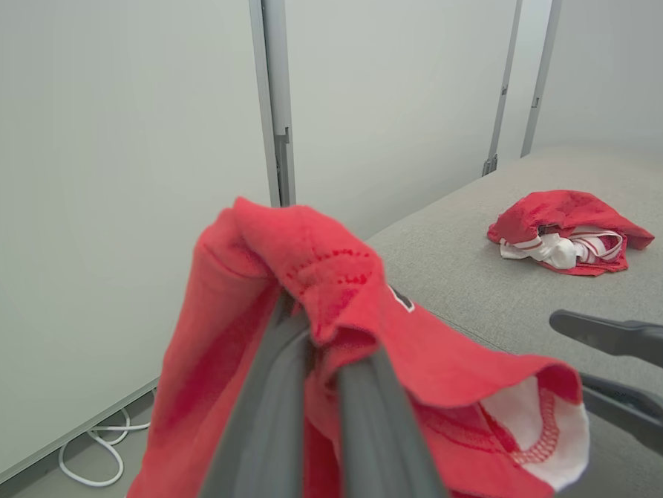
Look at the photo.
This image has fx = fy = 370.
Query: distance from camera to pixel (205, 77)?
Result: 24 inches
Query: How far is pixel (55, 180) from where the picture was taken?
Result: 19 inches
Query: Quick check: how far is pixel (428, 143) from pixel (174, 183)?
Result: 32 inches
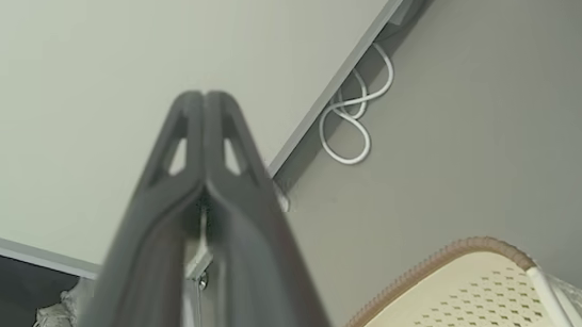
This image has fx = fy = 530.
Query: distance from camera to pixel (479, 211)?
Result: 26 inches
Query: How far is pixel (103, 153) from where the picture was taken?
Result: 34 inches
Query: Quick check: how far is pixel (103, 153) from pixel (517, 322)?
Result: 25 inches
